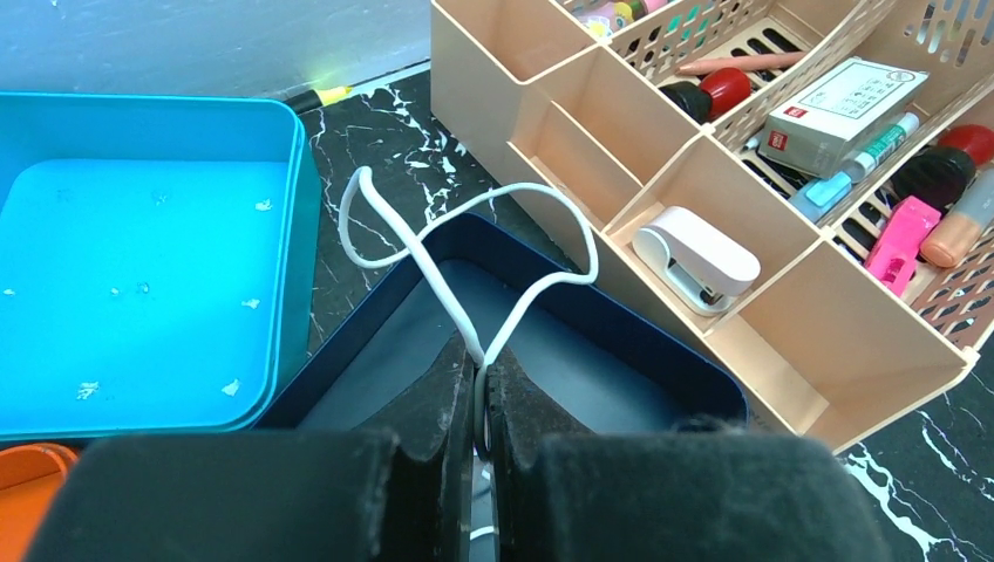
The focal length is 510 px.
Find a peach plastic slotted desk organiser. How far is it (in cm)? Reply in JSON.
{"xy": [821, 353], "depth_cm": 28.6}
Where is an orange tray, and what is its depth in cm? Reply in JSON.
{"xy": [28, 470], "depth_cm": 22.4}
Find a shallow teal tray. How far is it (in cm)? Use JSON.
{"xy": [141, 269], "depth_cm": 29.4}
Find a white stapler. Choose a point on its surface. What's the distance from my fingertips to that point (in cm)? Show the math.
Where the fingertips would meet: at (479, 346), depth ≈ 14.9 cm
White stapler: at (695, 251), depth ≈ 26.8 cm
Forward = object depth - fingertip depth = 26.8 - 14.9 = 11.9 cm
Right of the fingertips ≈ 11.2 cm
Down from the fingertips ≈ -3.6 cm
Total distance = √(forward² + right² + down²) = √(11.9² + 11.2² + (-3.6)²) = 16.7 cm
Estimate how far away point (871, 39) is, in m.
0.395
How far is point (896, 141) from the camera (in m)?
0.358
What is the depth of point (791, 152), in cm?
35.5
